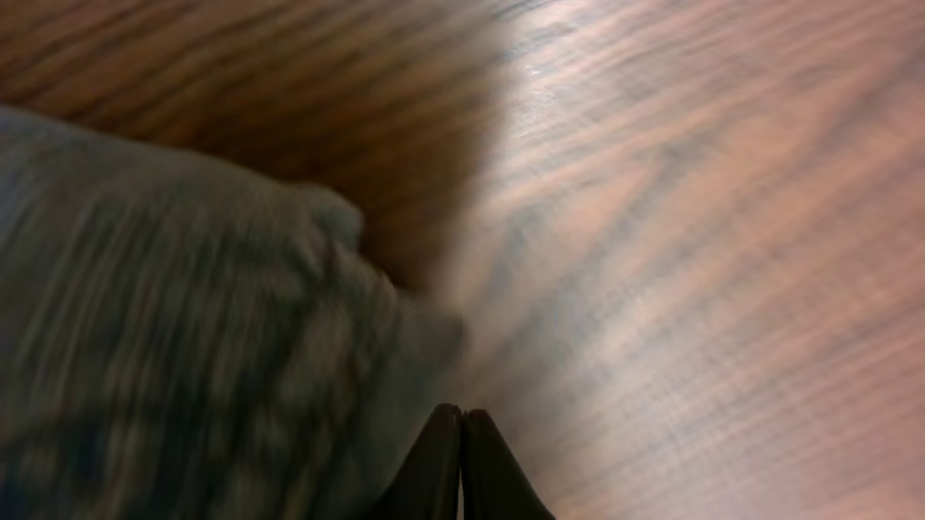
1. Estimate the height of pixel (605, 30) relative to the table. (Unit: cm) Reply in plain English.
It's 0.0cm up.
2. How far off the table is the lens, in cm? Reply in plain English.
It's 9.1cm up.
